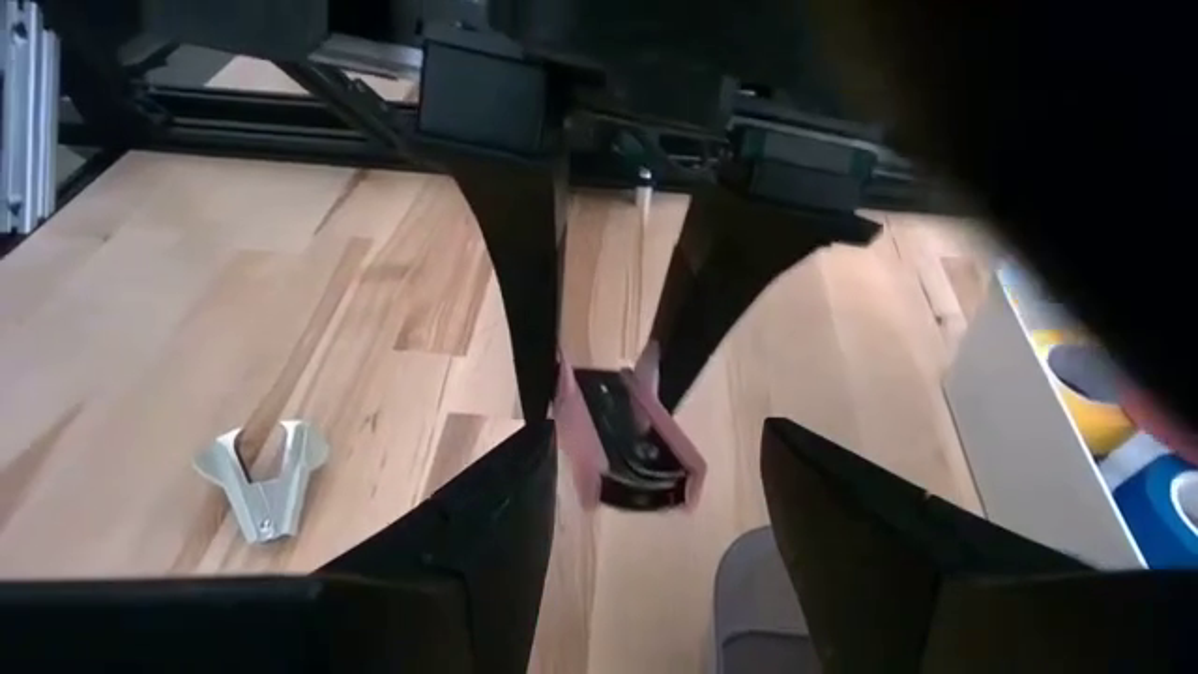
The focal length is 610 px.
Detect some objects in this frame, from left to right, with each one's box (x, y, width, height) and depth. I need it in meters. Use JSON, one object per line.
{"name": "silver metal staple remover", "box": [195, 419, 134, 124], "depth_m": 0.271}
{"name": "gray rounded object", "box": [711, 526, 111, 148], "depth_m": 0.258}
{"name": "white box", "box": [943, 266, 203, 303], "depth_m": 0.259}
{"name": "yellow tape roll", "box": [1031, 330, 103, 127], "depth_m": 0.277}
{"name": "blue tape roll", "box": [1114, 455, 84, 114], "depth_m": 0.251}

